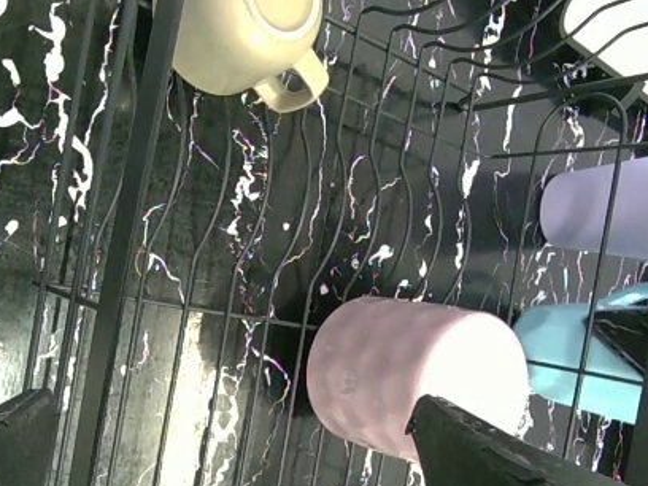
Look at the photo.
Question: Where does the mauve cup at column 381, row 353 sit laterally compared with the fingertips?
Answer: right 7.0 cm

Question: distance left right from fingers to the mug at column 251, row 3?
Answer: right 0.3 cm

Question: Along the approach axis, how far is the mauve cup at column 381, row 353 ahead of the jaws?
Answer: 11.0 cm

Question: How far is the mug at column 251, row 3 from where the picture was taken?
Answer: 24.6 cm

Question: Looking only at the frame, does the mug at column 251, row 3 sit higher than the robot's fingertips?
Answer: yes

